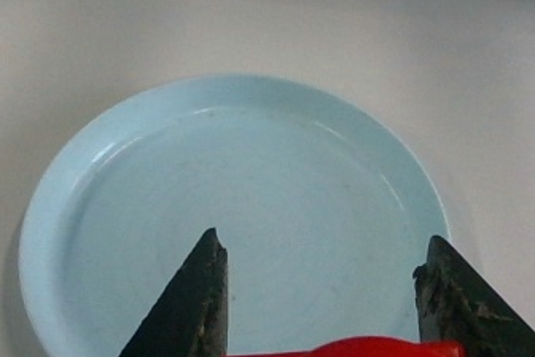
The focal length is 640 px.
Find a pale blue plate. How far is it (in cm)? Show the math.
Position in the image: (322, 206)
Edge pixels: (19, 254), (433, 188)
Apparent size = √((433 - 19)² + (254 - 188)²) = 419 px
Real size ≈ 18.6 cm
Depth = focal length × real size / apparent size = 640 × 18.6 / 419 = 28.4 cm
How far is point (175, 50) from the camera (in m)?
0.39
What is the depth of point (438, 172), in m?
0.33
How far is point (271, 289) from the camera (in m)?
0.27
